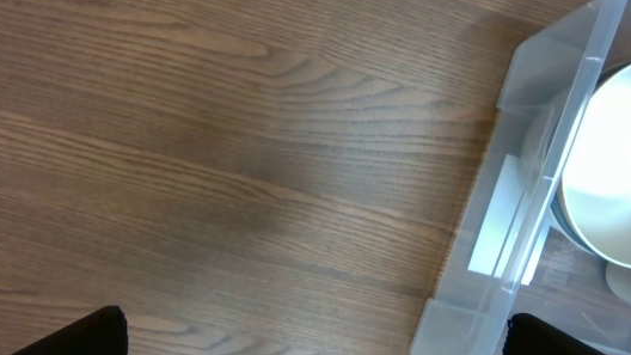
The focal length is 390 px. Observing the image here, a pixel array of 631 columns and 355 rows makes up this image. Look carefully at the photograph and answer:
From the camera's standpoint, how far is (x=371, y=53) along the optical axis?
0.371 m

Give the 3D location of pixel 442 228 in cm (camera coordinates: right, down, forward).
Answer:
(13.0, 5.3, 39.3)

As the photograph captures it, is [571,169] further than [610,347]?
No

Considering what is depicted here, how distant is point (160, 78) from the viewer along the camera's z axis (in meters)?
0.365

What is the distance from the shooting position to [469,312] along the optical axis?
0.951 feet

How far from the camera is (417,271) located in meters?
0.397

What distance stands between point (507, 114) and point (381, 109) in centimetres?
12.4

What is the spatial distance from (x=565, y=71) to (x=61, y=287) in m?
0.489

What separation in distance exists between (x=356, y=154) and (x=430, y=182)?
8.0 cm

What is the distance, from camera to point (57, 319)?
15.21 inches

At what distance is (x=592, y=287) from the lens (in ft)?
1.340

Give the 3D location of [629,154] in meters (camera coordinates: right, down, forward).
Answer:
(0.297, -0.021, 0.360)

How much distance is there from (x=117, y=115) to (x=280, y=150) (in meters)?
0.155

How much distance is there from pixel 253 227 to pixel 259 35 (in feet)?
0.600

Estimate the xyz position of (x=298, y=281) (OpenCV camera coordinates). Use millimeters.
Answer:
(-18, 106, 392)

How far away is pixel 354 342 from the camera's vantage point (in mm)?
403

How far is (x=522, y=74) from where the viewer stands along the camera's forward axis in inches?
14.70

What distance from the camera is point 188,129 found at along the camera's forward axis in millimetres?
371

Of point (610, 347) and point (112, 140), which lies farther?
point (610, 347)

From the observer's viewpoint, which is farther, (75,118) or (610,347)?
(610,347)

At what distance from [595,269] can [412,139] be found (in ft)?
0.812
